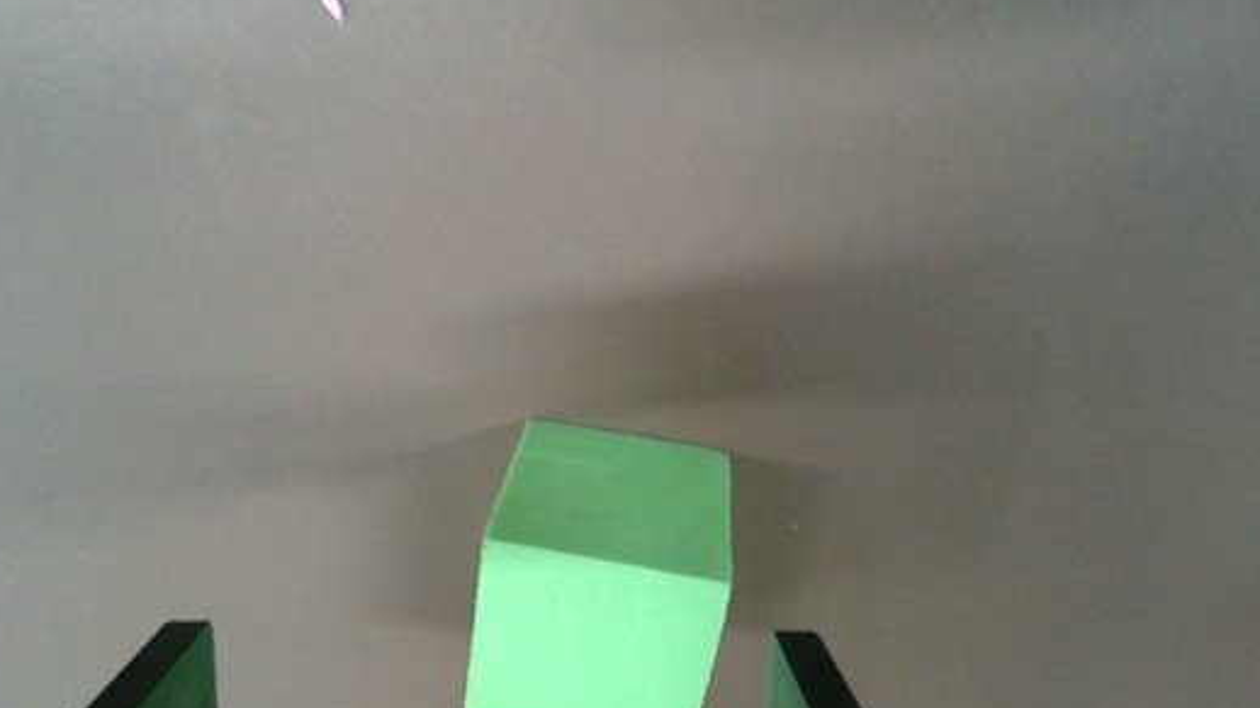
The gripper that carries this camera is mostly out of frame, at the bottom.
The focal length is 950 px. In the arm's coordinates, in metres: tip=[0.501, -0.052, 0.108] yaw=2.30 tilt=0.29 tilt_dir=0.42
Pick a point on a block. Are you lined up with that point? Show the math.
Block: at (606, 555)
Where the gripper would land: (551, 396)
Error right in the picture ≈ 0.018 m
Error up in the picture ≈ -0.015 m
Picture right, in the arm's axes = (cos(yaw), sin(yaw)) = (cos(2.30), sin(2.30)) = (-0.666, 0.746)
Picture up, in the arm's axes = (-sin(yaw), cos(yaw)) = (-0.746, -0.666)
Move = error right × picture right + error up × picture up = 0.018 × (-0.666, 0.746) + (-0.015) × (-0.746, -0.666) = (-0.001, 0.023) m
Goal = tip + move = (0.501, -0.052) + (-0.001, 0.023) = (0.500, -0.029) m
Distance to move = √((-0.001)² + 0.023²) = 0.023 m
Lined up (within 0.02 m)? 0.023 ≥ 0.02, so no
